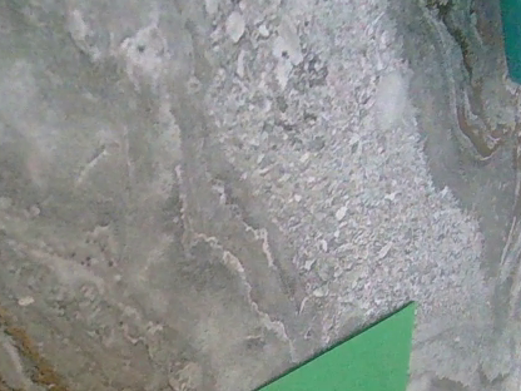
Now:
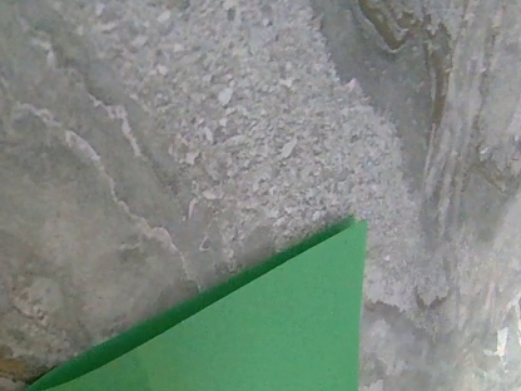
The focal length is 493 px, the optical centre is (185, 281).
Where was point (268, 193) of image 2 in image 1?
[363, 289]
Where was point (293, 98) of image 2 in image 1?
[394, 208]
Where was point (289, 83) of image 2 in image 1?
[393, 196]
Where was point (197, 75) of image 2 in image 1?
[322, 199]
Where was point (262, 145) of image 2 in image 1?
[364, 250]
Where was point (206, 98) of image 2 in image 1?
[326, 216]
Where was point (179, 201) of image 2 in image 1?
[295, 299]
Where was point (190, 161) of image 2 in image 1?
[308, 267]
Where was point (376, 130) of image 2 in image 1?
[461, 228]
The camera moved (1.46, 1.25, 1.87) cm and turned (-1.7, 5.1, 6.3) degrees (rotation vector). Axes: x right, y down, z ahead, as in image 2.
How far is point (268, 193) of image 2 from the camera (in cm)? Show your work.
Match in image 1: (363, 289)
Lens distortion: small
Without the rotation = (363, 289) rotated by (1.7, -5.1, -6.3) degrees = (314, 258)
Shift in y = 258 − 193 = 65 px
Pixels from centre = 258 − 281 = -23 px
Depth = (focal length × move down − pixels from centre × move ahead) / shift = (493 × 1.25 − (-23) × 1.87) / 65 = (616.25 − (-43.01)) / 65 = 659.26 / 65 = 10.1 cm
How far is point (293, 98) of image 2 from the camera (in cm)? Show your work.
Match in image 1: (394, 208)
Lens distortion: small
Without the rotation = (394, 208) rotated by (1.7, -5.1, -6.3) degrees = (335, 176)
Shift in y = 176 − 98 = 78 px
Pixels from centre = 176 − 281 = -105 px
Depth = (focal length × move down − pixels from centre × move ahead) / shift = (493 × 1.25 − (-105) × 1.87) / 78 = (616.25 − (-196.35)) / 78 = 812.6 / 78 = 10.4 cm
